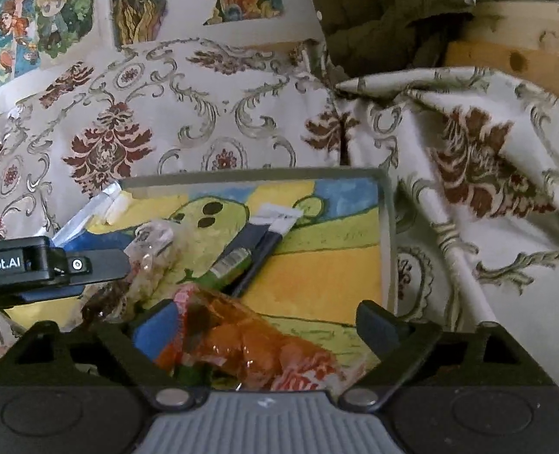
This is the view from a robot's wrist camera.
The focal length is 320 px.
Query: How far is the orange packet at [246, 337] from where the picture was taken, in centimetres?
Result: roughly 16.8cm
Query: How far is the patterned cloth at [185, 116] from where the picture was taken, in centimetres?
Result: roughly 46.4cm
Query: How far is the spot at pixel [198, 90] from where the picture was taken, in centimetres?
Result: roughly 48.0cm
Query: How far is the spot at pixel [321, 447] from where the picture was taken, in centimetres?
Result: roughly 4.3cm
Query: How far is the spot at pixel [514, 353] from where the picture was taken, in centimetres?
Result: roughly 6.3cm
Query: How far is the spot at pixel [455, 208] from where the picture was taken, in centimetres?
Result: roughly 24.9cm
